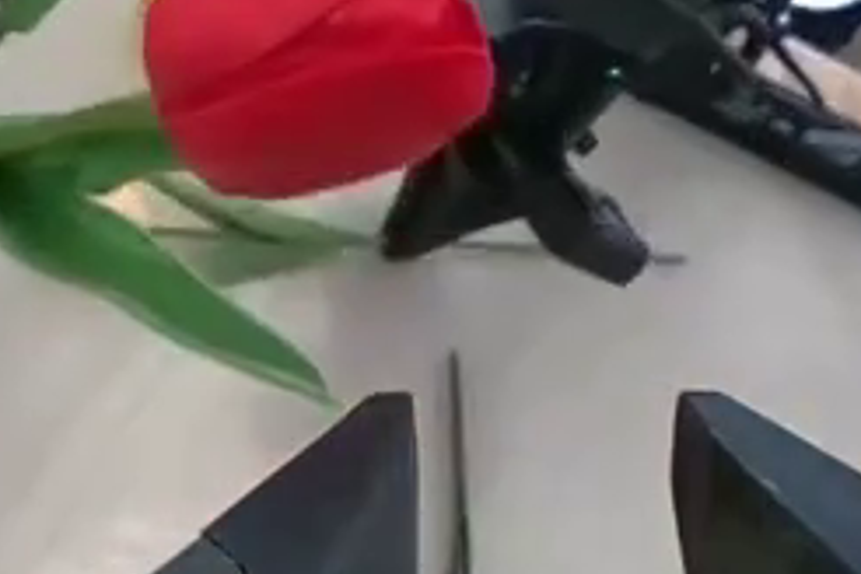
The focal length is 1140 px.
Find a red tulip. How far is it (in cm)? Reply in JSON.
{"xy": [327, 54], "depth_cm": 13.6}
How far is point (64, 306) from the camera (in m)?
0.455
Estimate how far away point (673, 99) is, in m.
0.734
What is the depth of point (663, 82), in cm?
73.0
